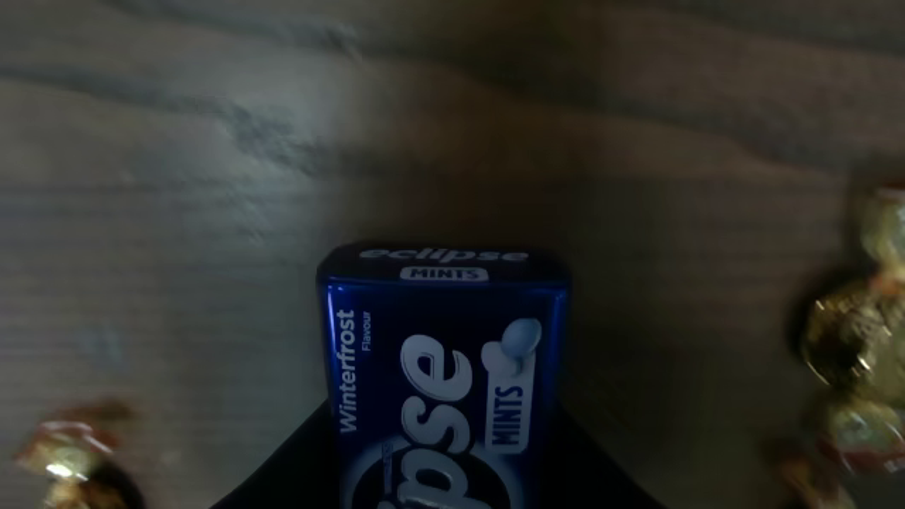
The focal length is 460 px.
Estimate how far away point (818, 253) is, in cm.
9.0
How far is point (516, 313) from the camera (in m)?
0.066
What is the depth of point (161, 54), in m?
0.080
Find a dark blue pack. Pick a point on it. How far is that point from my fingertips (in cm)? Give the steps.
Where the fingertips would meet: pixel (451, 401), depth ~ 9.9 cm
Dark blue pack: pixel (444, 316), depth ~ 6.6 cm
Ahead = object depth - fingertip depth = 6.6 - 9.9 = -3.3 cm
Right of the fingertips ~ -0.1 cm
Down from the fingertips ~ -2.2 cm
Distance = sqrt(ahead**2 + right**2 + down**2) = sqrt((-3.3)**2 + (-0.1)**2 + (-2.2)**2) = 4.0 cm
